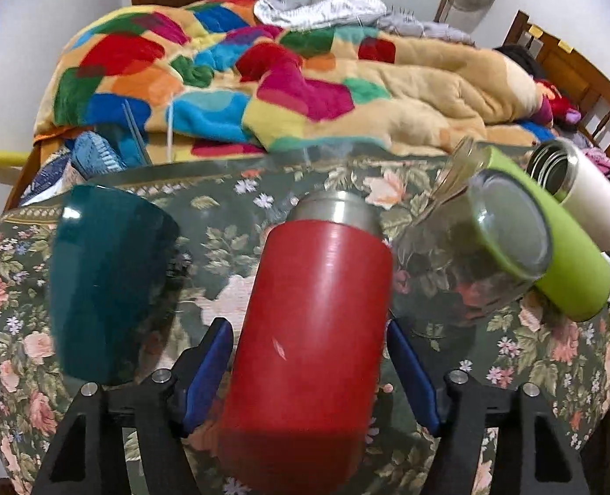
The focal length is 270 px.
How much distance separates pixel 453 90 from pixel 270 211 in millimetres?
484

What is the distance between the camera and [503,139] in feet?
1.353

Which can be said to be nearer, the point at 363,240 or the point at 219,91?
the point at 363,240

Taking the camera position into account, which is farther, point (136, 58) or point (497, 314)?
point (136, 58)

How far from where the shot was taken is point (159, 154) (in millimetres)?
313

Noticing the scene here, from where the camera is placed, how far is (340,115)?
346 mm

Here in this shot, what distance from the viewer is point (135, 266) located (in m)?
0.103

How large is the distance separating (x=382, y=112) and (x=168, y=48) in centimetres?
43.9

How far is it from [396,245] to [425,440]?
0.391ft

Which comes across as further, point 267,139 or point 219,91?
point 219,91

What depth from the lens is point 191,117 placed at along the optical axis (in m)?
0.324

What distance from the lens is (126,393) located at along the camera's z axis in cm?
6.2

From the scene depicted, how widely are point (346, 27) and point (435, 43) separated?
21.0cm

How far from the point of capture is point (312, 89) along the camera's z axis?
381 mm

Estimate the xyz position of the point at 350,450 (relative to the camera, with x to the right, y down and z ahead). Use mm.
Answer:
(16, 72, 75)

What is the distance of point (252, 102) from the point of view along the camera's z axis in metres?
0.335

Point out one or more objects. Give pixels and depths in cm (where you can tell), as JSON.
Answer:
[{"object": "upturned clear glass", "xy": [475, 260]}, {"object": "red cup", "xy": [309, 347], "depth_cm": 8.3}, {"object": "floral cloth", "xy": [230, 243], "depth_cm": 16.3}, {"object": "colourful quilt", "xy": [265, 72], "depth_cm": 37.0}, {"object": "white cup", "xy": [590, 199]}, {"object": "green cup", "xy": [572, 269]}]

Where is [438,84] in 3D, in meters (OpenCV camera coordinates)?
(0.259, -0.323, 0.414)
